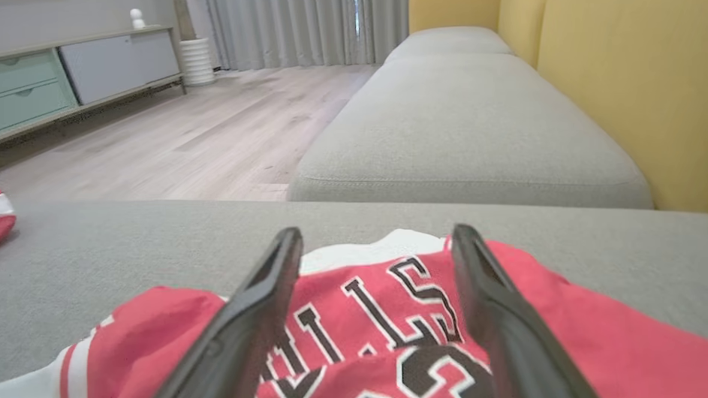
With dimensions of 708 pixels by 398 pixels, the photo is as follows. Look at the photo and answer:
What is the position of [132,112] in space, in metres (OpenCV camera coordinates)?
(-1.488, -0.583, 2.551)

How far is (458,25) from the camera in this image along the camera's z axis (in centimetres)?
244.5

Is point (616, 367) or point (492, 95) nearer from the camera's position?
point (616, 367)

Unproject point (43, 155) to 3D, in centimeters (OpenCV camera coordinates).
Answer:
(-157.9, -21.9, 191.5)

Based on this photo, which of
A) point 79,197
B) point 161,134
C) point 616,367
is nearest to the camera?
point 616,367

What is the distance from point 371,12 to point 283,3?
2.694ft

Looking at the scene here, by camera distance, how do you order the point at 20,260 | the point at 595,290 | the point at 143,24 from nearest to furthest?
the point at 595,290
the point at 20,260
the point at 143,24

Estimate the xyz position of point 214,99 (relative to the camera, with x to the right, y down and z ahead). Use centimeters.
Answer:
(-99.4, -70.9, 270.1)

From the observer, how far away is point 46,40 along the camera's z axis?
7.306 feet

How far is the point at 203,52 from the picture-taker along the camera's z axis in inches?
122.41

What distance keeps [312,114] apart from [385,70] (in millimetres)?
947

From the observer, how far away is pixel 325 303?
0.220 metres

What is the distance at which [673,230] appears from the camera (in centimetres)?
32.4

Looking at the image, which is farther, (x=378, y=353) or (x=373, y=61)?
(x=373, y=61)

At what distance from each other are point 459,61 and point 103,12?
2608 millimetres

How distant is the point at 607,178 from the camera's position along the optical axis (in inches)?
19.90

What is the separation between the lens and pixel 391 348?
0.632 feet

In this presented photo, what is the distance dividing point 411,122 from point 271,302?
0.629 m

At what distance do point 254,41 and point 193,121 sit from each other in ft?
5.898

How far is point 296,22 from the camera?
3.511m

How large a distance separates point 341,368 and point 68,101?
248.2 cm

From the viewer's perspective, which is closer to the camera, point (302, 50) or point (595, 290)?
point (595, 290)

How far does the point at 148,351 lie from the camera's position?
0.684 feet
